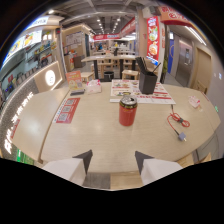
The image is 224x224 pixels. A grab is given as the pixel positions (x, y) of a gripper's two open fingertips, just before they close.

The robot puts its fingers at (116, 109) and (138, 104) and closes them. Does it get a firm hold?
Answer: Yes

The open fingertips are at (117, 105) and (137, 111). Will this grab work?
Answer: Yes

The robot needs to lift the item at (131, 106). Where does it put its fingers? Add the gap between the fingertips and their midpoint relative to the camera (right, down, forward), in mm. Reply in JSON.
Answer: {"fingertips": [[116, 105], [139, 108]], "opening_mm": 84, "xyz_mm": [56, -20, 307]}

